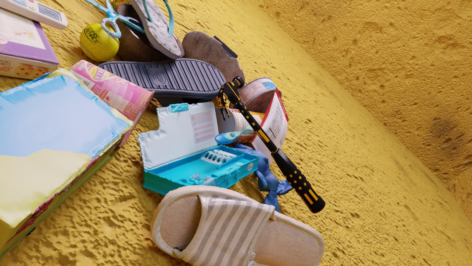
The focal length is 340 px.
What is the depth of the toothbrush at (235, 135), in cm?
60.6
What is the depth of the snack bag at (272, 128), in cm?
76.0
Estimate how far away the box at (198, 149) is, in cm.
56.9
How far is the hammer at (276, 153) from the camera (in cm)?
64.9
